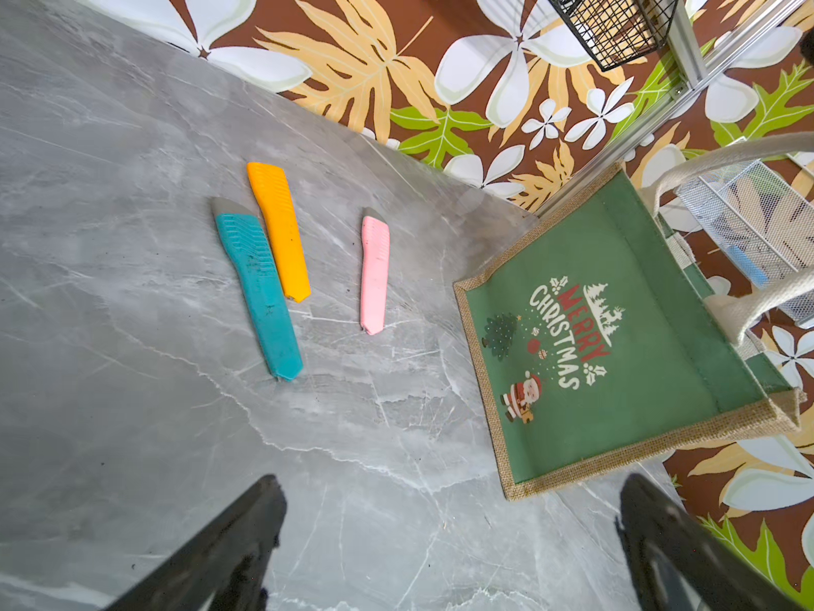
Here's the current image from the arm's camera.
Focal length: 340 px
To carry the teal knife at (240, 227) over to the pink plastic art knife at (376, 236), should the arm head toward the right side of the frame?
Yes.

When the pink plastic art knife at (376, 236) is pulled away from the teal knife at (240, 227), which side of the pink plastic art knife at (376, 236) goes first, left or right?
Right.

